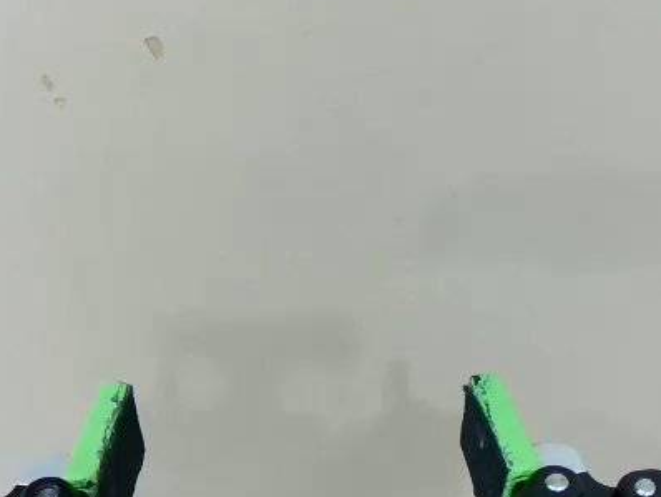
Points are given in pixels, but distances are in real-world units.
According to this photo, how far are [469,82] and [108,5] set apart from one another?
18.1 cm

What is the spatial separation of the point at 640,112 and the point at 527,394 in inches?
5.38

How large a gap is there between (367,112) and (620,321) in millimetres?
144

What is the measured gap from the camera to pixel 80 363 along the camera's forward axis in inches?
10.10

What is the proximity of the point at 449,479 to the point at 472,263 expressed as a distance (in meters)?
0.09

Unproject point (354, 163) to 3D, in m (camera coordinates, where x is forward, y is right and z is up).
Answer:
(0.255, 0.010, 0.036)

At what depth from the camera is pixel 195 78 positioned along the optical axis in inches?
10.39

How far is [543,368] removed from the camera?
0.24 metres

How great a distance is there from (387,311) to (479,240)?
0.159 feet

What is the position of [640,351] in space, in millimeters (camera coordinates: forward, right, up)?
(238, 136, -47)

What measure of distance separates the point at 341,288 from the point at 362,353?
0.03 meters

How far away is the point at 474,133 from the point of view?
252mm

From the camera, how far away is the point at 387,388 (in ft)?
0.81

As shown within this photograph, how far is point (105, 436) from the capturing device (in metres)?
0.11

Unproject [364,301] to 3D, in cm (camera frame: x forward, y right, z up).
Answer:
(25.0, 1.4, -2.2)

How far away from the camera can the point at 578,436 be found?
0.24 meters

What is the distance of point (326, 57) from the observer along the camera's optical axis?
26.0cm

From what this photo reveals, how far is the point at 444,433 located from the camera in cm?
24.2
